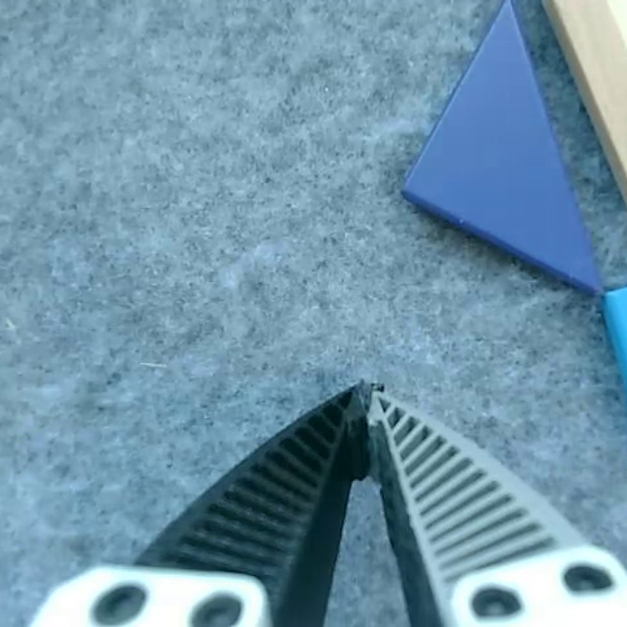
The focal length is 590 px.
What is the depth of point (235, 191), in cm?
14.2
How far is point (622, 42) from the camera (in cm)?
12.4
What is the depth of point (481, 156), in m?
0.123
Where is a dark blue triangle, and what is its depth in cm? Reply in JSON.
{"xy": [486, 173], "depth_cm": 12.2}
